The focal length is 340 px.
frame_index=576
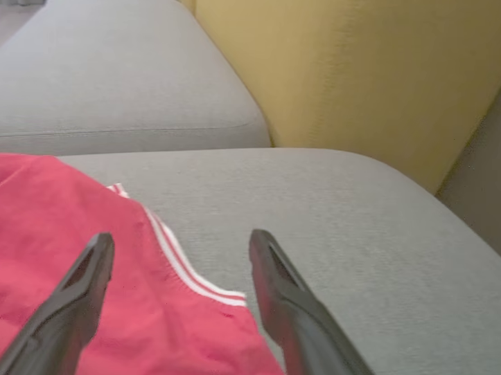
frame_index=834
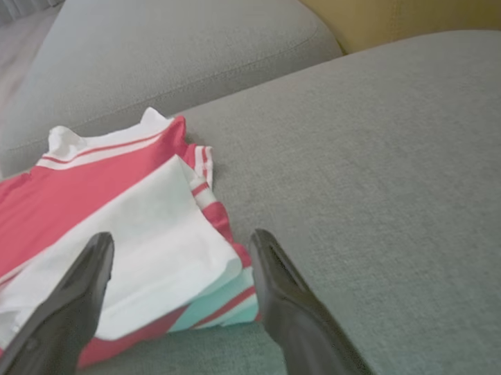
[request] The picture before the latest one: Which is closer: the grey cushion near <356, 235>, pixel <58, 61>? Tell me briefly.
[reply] Should be the grey cushion near <356, 235>.
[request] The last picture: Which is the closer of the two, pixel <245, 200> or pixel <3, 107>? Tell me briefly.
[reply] pixel <245, 200>
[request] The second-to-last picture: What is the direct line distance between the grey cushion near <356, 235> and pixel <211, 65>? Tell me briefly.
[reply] Estimated: 52.5 centimeters.
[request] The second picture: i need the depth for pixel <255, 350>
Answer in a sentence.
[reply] It's 16.0 centimeters away.
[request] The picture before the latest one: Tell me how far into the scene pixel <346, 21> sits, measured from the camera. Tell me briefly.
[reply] Depth: 48.5 centimeters.
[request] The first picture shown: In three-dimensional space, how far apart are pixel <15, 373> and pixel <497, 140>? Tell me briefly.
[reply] About 70.9 centimeters apart.
